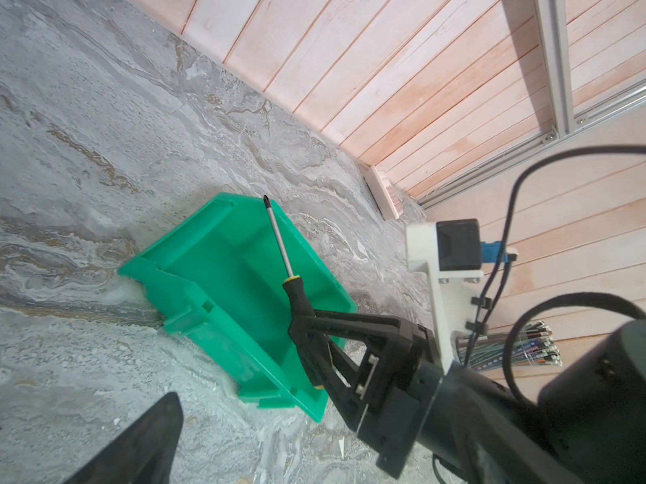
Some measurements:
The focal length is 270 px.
Q1. Guess how far the screwdriver seen at (290, 288) is from the lens. Give it in cm.
A1. 21.3 centimeters

Q2. the depth at point (403, 334) (cm)?
A2. 17.4 centimeters

Q3. Compared with point (420, 110), is point (211, 50) closer to the camera?
A3. yes

Q4. Could you figure out which of point (132, 64) and point (557, 382) is farther away?
A4. point (132, 64)

Q5. What's the camera's distance to point (124, 407) (cm)?
A5. 18.6 centimeters

Q6. Camera distance of point (69, 250) (cm)?
A6. 19.5 centimeters

Q7. Give an estimate of the distance between point (403, 334) and point (124, 407). Give it in cm.
A7. 19.8 centimeters

